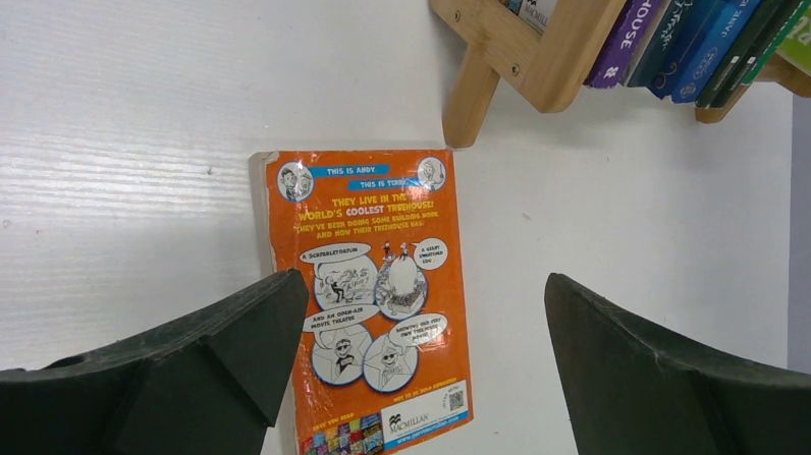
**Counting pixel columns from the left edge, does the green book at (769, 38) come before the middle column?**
no

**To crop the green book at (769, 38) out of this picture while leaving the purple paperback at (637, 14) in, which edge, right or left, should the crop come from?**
right

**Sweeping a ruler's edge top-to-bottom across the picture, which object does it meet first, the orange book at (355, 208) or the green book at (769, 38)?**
the green book

